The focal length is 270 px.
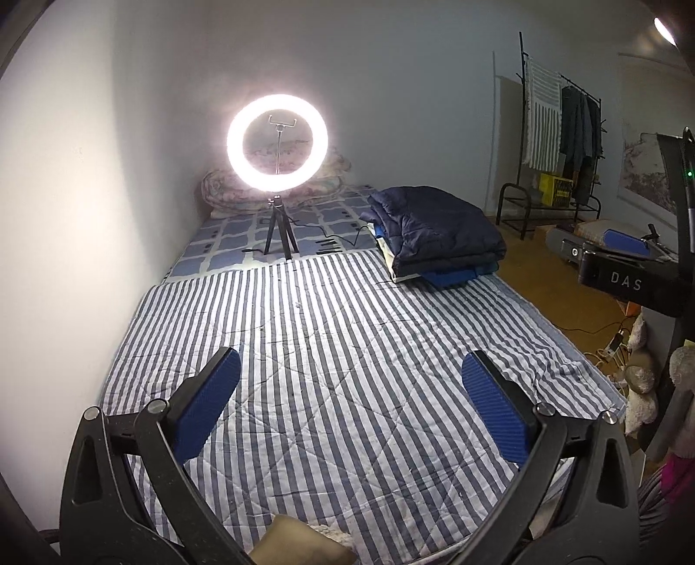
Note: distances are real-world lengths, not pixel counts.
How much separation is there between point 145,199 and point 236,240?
0.409 meters

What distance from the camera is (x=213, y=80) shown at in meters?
1.219

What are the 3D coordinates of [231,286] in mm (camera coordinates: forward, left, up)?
(668, 314, -29)

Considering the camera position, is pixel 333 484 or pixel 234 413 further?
pixel 234 413

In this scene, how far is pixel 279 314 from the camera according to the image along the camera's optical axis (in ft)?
1.879

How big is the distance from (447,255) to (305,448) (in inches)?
19.35

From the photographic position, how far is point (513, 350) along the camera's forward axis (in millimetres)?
453

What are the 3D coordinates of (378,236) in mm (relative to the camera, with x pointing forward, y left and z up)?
(704, -78, 104)

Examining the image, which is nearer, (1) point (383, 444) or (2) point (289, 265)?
(1) point (383, 444)

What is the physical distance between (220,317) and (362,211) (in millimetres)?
884

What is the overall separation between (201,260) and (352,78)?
5.018ft

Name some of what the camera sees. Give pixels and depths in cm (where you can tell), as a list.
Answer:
- dark navy padded jacket (439, 230): 58.9 cm
- tripod (278, 144)
- blue-and-white striped quilt (348, 330): 53.3 cm

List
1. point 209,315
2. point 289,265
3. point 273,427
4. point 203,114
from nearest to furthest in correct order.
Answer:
point 273,427
point 209,315
point 289,265
point 203,114

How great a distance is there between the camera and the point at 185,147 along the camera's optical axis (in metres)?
0.954

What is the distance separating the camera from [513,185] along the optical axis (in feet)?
5.662

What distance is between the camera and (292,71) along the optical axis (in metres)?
1.346

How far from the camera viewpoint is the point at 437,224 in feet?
2.008

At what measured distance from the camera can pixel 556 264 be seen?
1.456m
